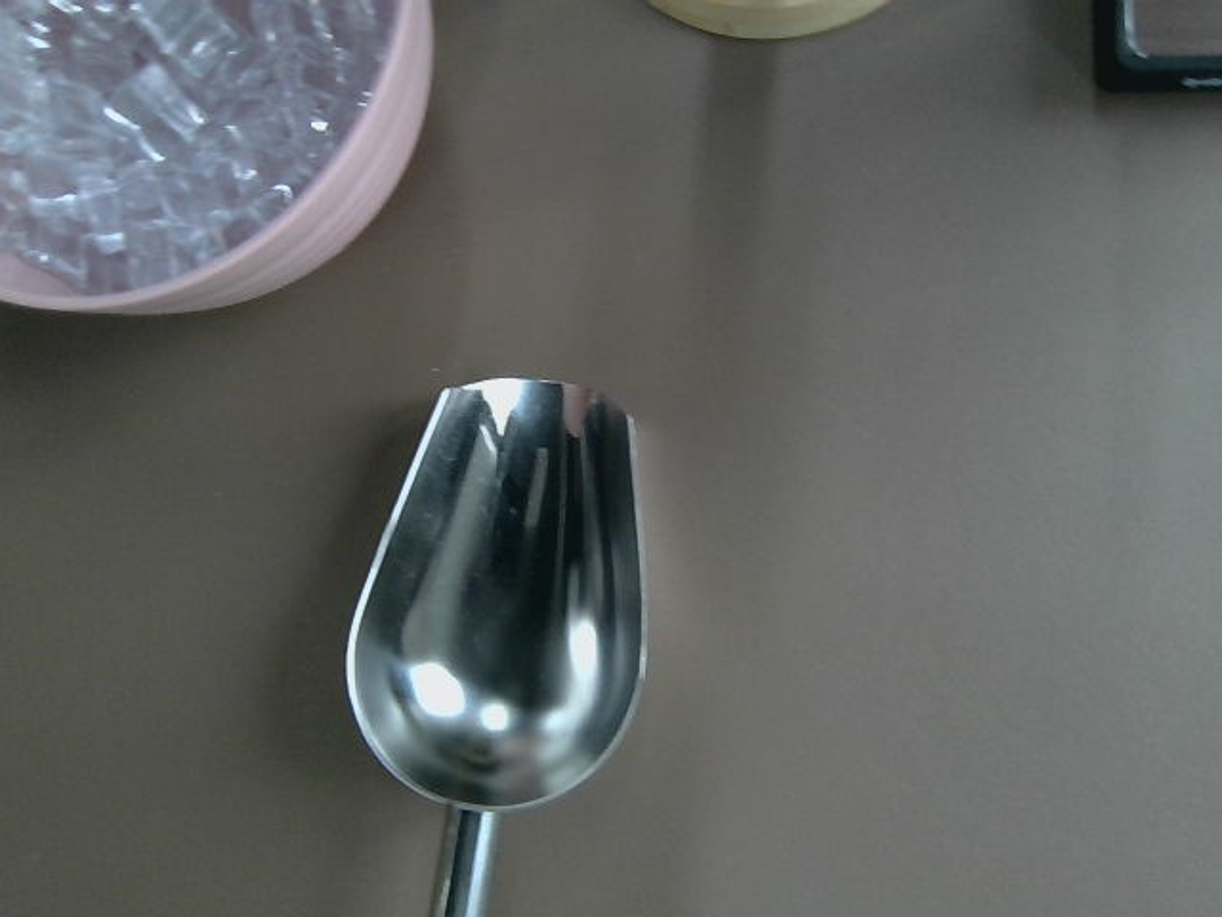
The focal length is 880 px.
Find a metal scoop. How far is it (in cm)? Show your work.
Location: (499, 639)
Edges: (496, 381), (496, 822)
Size in pixels = 822 − 381 = 441 px
Actual size ≈ 14.9 cm
Distance from the camera = focal length × actual size ÷ size in pixels = 880 × 14.9 ÷ 441 = 29.7 cm
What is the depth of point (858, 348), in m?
0.321
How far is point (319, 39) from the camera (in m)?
0.312
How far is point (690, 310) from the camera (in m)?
0.330
